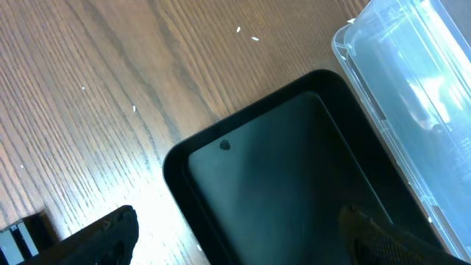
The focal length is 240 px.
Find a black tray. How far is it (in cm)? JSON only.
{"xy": [263, 175], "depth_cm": 25.2}
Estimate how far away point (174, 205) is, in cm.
24.6
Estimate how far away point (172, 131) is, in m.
0.254
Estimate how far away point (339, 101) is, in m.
0.243
